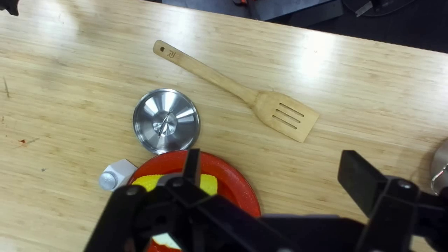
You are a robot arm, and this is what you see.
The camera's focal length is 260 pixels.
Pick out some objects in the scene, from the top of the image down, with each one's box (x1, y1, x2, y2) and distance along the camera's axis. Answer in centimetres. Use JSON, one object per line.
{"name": "wooden slotted spatula", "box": [153, 40, 319, 142], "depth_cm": 42.9}
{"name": "silver metal lid", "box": [133, 89, 200, 154], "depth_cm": 44.8}
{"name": "red plate", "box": [128, 150, 261, 252], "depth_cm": 44.5}
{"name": "white salt shaker", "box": [99, 159, 137, 191], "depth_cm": 42.6}
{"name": "silver metal lid", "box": [99, 172, 118, 190], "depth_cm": 42.3}

